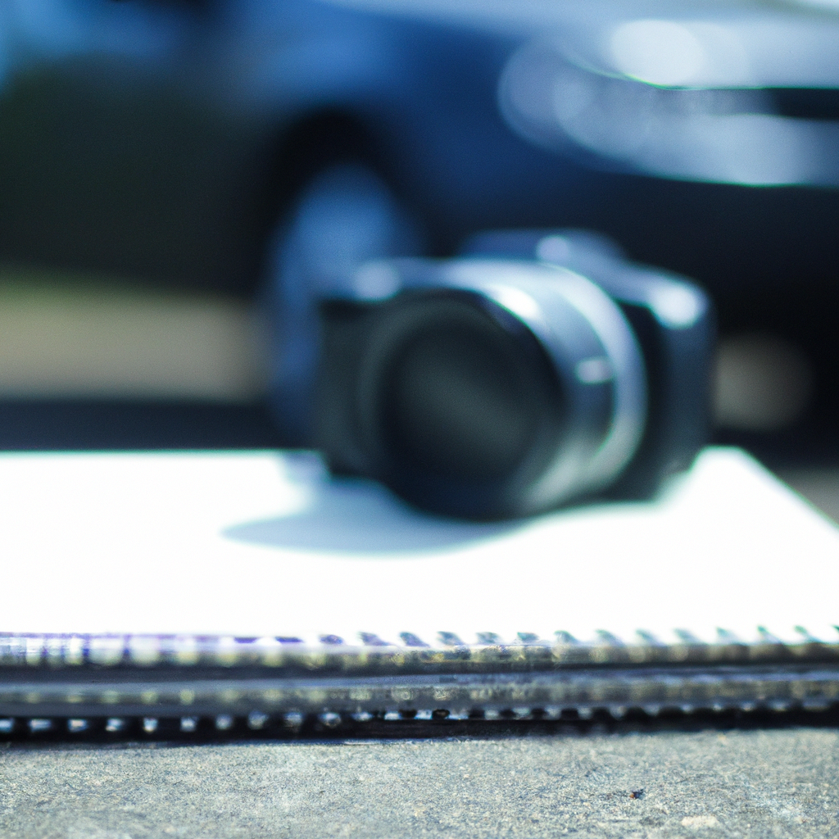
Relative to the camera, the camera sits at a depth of 15.4 in.
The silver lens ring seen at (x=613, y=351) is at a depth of 15.3 in.
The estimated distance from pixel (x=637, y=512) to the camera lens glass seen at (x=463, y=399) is 2.3 in.
